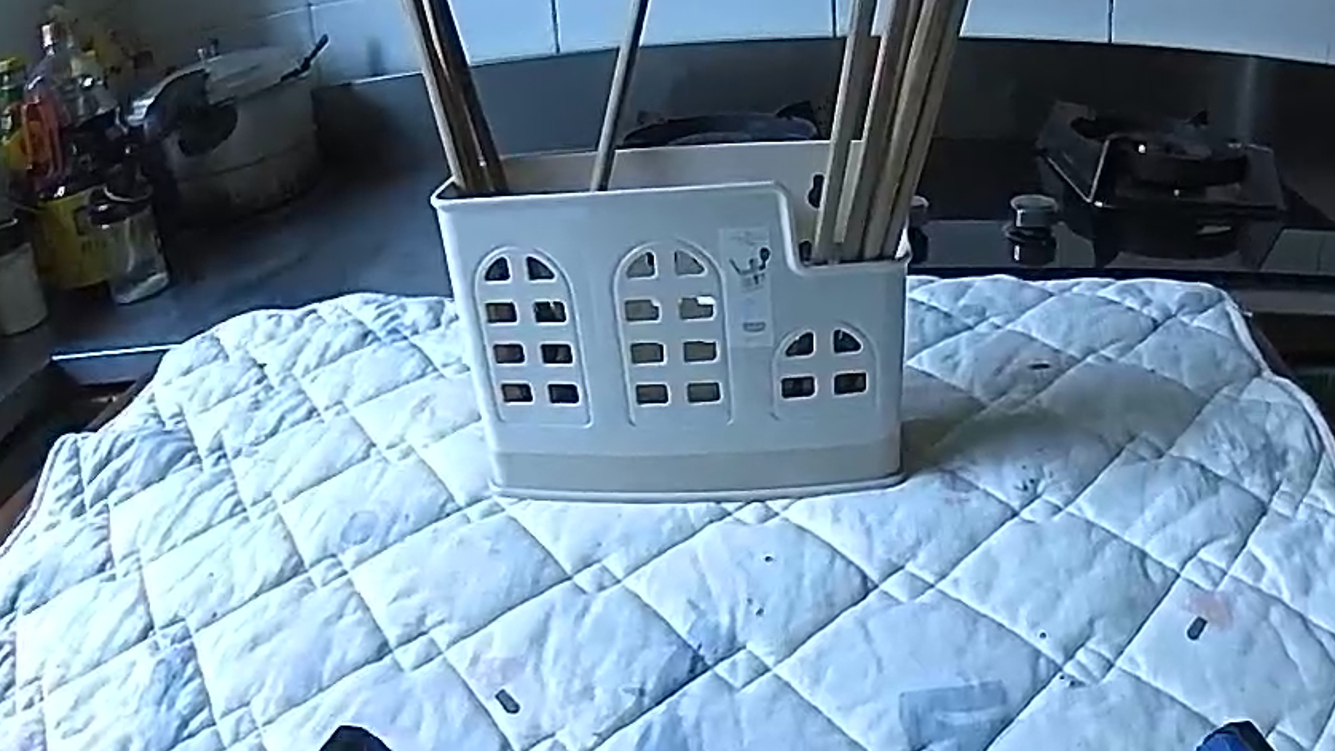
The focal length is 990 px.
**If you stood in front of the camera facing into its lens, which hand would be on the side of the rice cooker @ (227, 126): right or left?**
right

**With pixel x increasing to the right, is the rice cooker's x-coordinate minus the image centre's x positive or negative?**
negative

